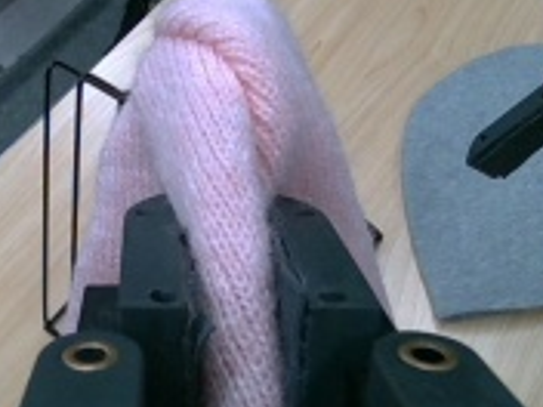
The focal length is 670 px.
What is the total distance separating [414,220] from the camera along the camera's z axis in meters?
0.484

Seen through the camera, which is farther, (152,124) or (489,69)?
(489,69)

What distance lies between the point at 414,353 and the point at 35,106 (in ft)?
5.012

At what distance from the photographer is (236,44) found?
11.4 centimetres

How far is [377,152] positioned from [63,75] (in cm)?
118.3

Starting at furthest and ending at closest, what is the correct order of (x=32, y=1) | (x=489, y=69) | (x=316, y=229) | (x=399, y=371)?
(x=32, y=1)
(x=489, y=69)
(x=316, y=229)
(x=399, y=371)

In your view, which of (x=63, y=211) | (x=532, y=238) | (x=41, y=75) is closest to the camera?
(x=532, y=238)

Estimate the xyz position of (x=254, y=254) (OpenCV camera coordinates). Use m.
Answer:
(-0.003, 0.007, 0.094)

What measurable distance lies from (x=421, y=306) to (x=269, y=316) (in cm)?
37.4

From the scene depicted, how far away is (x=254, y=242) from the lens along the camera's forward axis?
9.5 centimetres

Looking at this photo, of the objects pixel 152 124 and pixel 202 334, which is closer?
pixel 202 334

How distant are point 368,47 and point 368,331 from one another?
0.548m

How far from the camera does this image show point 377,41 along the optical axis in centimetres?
60.8

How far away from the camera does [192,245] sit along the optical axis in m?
0.095

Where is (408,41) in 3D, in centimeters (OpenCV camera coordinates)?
(11.4, -13.8, 60.4)

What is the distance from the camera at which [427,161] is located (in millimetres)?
514

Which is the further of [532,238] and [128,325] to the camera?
[532,238]

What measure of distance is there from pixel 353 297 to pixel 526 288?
39.2cm

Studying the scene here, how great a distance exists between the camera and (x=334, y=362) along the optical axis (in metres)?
0.081

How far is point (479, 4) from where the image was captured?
622 mm

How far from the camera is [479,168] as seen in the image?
29.4 cm

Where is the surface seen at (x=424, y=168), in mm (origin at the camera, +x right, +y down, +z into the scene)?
(107, -25, 512)

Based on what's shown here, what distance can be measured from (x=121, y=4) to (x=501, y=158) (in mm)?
1543
